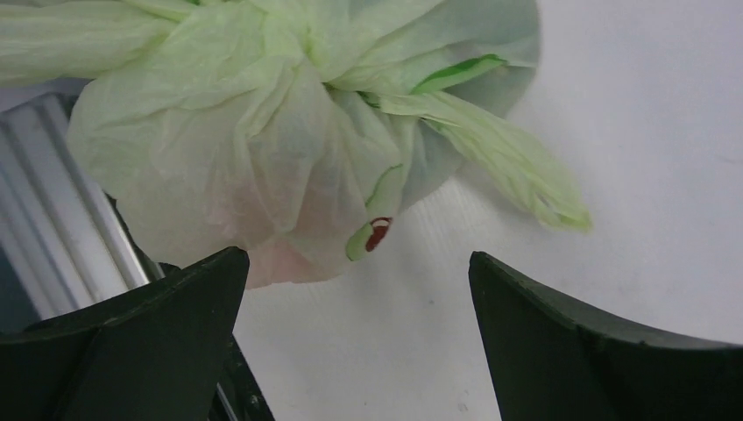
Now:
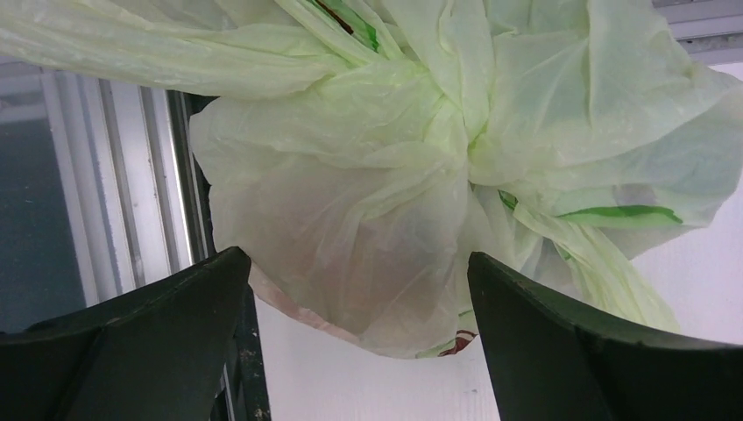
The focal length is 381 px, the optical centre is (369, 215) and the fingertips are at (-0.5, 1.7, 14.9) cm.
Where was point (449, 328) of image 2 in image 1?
[360, 210]
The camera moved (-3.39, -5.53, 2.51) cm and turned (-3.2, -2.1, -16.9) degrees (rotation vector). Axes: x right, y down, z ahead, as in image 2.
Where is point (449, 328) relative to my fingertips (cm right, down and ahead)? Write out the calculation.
Same point in image 1: (360, 210)
Lens distortion: small
Corrected for the turn = (360, 210) rotated by (3.2, 2.1, 16.9) degrees = (379, 189)
Shift in y = 189 − 328 = -139 px
Pixels from centre = 189 − 215 = -26 px
Depth = (focal length × move down − pixels from centre × move ahead) / shift = (381 × (-5.53) − (-26) × 2.51) / (-139) = (-2106.93 − (-65.26)) / (-139) = -2041.67 / (-139) = 14.7 cm
Right of the camera = (x − centre x) × depth / focal length = (449 − 369) × 14.7 / 381 = 3.1 cm
Down from the camera = (y − centre y) × depth / focal length = (328 − 215) × 14.7 / 381 = 4.4 cm
Offset = (right, down, depth) − fingertips = (3.1, 4.4, 14.7) − (-0.5, 1.7, 14.9) = (3.6, 2.7, -0.2) cm
Between the fingers? maybe
